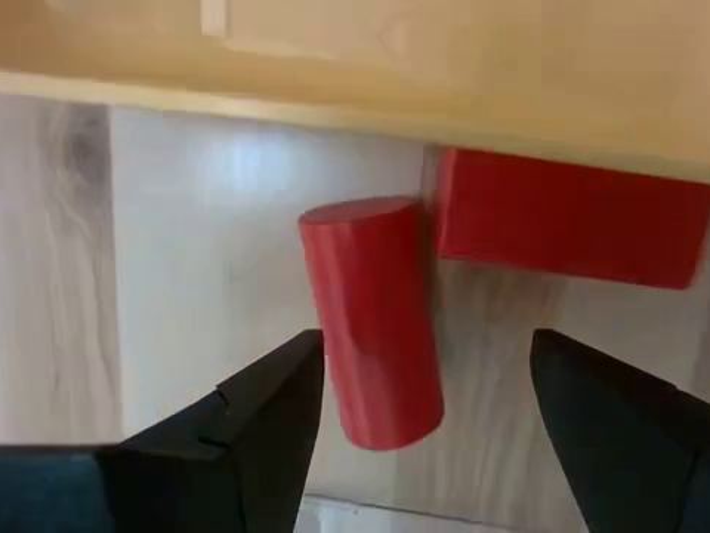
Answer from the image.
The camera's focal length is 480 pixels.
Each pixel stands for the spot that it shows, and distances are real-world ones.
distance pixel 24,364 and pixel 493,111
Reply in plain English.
Roughly 15.8 cm in a straight line.
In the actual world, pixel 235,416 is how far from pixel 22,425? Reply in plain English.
They're about 13.3 cm apart.
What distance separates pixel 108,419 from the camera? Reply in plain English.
Maybe 15.7 cm.
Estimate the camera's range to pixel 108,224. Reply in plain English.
It's about 13.9 cm away.
